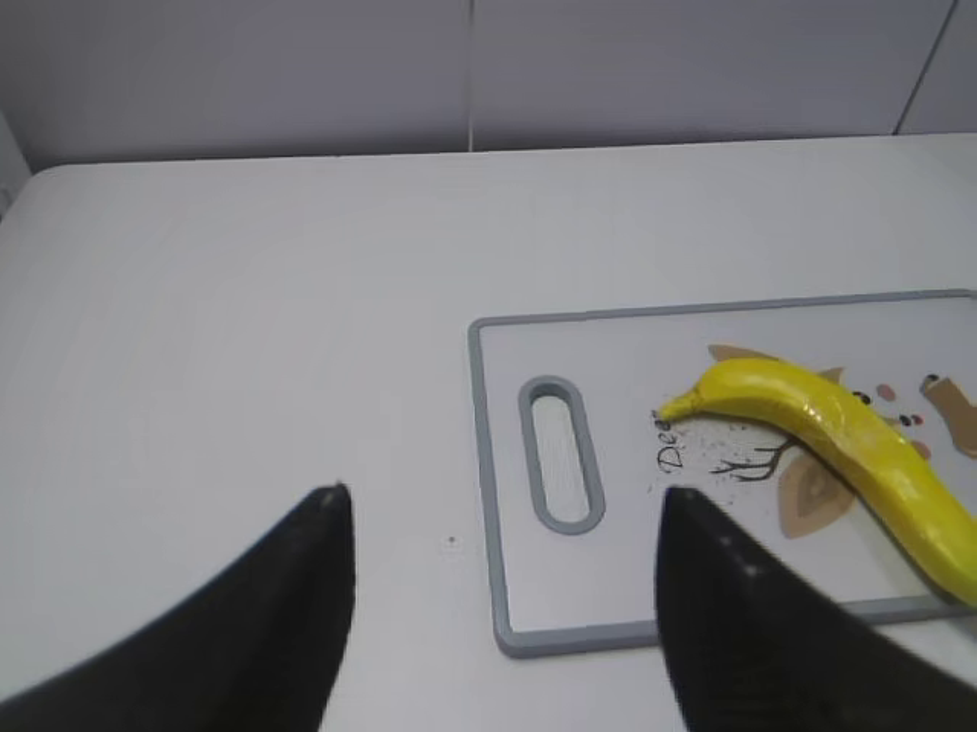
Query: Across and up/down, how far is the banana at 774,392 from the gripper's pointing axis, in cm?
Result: Shift 16.0cm to the right and 10.7cm down.
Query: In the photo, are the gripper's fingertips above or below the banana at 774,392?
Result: In the photo, the gripper's fingertips are below the banana at 774,392.
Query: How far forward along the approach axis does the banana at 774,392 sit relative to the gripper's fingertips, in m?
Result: Looks like 0.301m.
